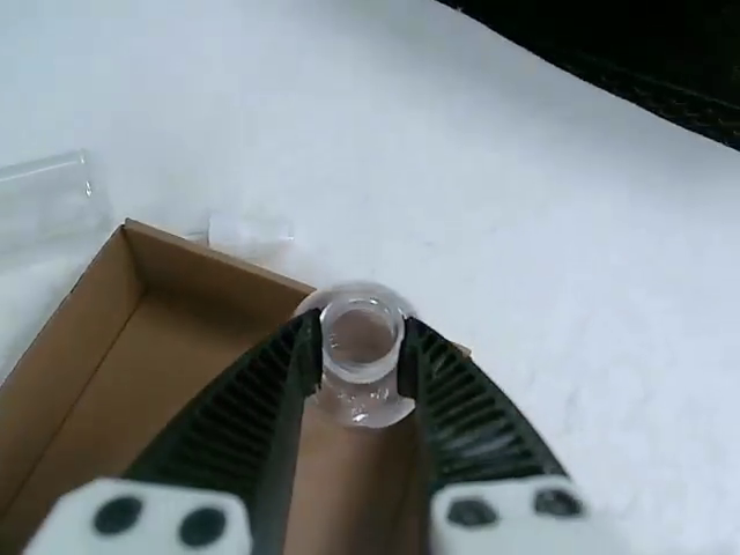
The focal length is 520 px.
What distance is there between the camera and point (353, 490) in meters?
0.233

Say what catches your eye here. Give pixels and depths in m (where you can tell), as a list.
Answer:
- clear bottle [360, 347]
- cardboard box [127, 347]: 0.252 m

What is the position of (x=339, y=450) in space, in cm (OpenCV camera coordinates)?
(-2.0, 7.9, 24.0)

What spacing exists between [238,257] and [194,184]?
0.057m

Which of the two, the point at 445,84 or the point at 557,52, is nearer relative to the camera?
the point at 445,84

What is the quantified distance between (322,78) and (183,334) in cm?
20.5

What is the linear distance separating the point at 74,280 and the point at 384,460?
180mm

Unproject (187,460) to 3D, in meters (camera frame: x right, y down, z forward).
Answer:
(-0.033, 0.031, 0.088)

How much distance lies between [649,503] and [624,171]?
210 millimetres

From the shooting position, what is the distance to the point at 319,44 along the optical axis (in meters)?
0.380

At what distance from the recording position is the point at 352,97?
14.03 inches

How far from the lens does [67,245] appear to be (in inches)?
10.84

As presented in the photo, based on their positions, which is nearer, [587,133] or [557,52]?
[587,133]

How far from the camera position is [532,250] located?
31.0 centimetres

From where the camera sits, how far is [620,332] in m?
0.289

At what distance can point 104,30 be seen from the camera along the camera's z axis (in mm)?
361

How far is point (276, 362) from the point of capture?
0.381 ft

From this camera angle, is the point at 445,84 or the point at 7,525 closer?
the point at 7,525
